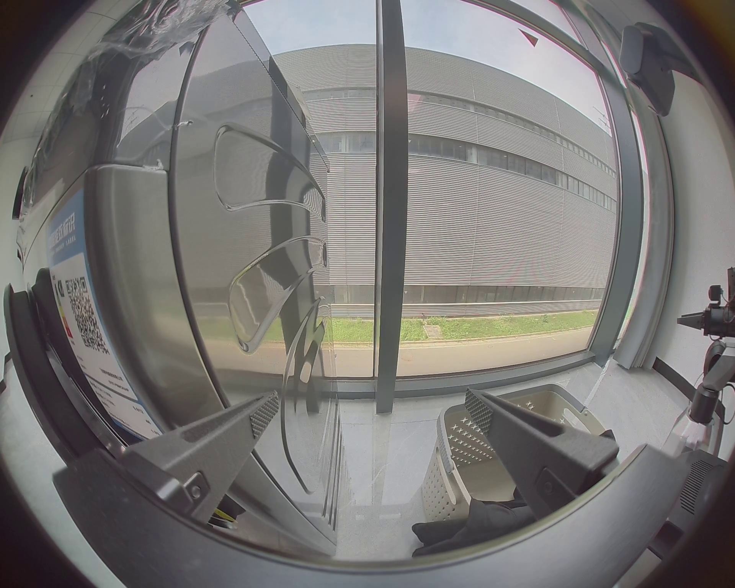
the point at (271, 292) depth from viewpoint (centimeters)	14.2
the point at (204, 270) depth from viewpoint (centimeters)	7.1
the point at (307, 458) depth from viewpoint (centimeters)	19.5
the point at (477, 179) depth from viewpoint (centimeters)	59.7
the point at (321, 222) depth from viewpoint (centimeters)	32.6
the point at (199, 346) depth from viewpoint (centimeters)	6.6
